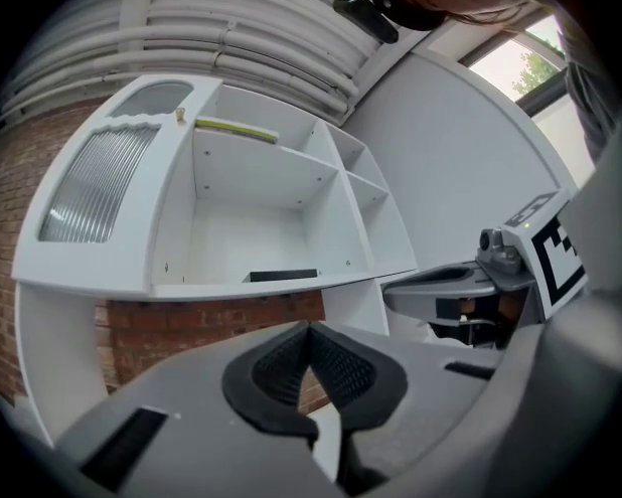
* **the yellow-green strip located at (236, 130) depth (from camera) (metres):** 0.257
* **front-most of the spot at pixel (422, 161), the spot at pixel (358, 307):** spot at pixel (358, 307)
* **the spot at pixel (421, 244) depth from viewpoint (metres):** 0.750
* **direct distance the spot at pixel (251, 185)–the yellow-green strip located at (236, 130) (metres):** 0.174
